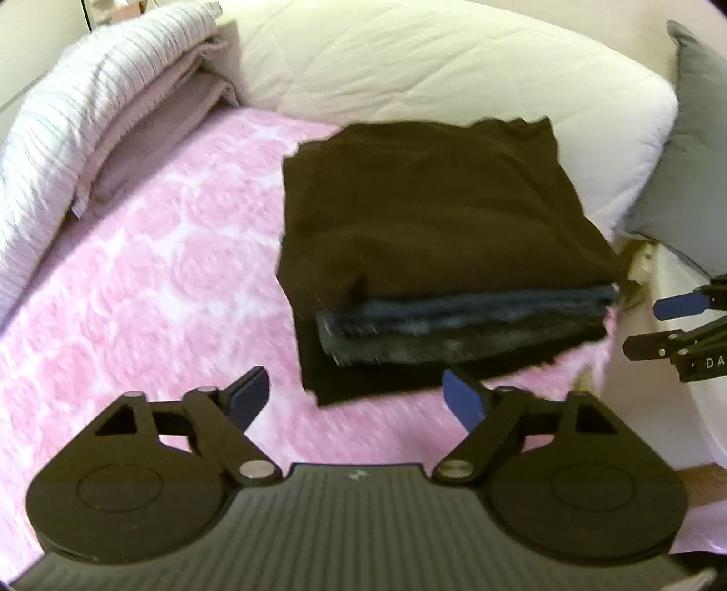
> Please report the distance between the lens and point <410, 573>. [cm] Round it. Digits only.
4
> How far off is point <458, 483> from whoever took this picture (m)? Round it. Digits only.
0.06
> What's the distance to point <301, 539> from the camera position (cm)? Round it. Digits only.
5
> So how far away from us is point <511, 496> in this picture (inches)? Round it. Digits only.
2
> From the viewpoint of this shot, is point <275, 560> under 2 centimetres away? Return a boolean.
false
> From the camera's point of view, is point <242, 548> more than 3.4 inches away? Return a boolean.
false
